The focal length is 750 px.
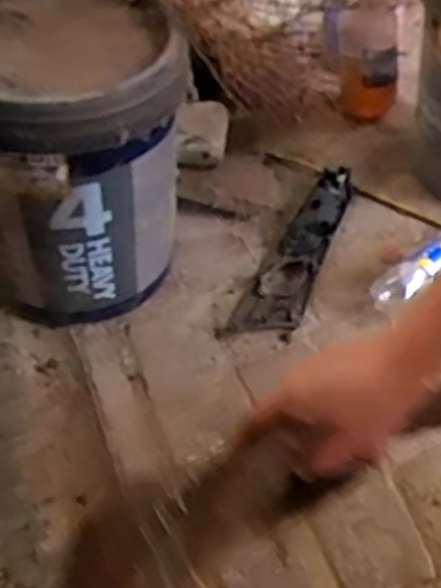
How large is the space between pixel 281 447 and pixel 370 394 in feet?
0.236

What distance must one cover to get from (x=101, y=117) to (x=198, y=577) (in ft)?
1.593

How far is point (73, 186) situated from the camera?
33.13 inches

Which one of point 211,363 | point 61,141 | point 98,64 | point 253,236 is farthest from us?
point 253,236

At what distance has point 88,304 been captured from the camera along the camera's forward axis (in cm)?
99.5

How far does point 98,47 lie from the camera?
89.1 cm

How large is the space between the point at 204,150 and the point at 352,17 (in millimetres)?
352

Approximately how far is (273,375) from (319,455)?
503 mm

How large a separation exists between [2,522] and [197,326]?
0.337m

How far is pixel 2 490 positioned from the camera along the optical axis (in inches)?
33.80

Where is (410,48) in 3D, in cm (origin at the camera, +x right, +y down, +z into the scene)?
(33.9, -44.0, 130.7)

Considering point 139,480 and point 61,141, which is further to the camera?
point 139,480

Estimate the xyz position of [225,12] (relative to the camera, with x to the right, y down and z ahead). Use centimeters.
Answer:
(0.6, -31.3, 82.4)

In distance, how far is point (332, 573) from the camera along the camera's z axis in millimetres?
808

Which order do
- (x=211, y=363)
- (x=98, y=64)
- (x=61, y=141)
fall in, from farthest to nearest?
1. (x=211, y=363)
2. (x=98, y=64)
3. (x=61, y=141)

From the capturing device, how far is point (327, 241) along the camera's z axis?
3.624 feet

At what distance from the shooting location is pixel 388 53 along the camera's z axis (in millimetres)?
1276

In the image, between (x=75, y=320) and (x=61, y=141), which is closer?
(x=61, y=141)

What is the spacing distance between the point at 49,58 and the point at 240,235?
396 mm

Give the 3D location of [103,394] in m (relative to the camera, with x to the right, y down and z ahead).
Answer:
(-0.145, 0.126, 0.956)

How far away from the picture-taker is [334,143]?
4.082 feet

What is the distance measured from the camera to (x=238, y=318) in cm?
102.9
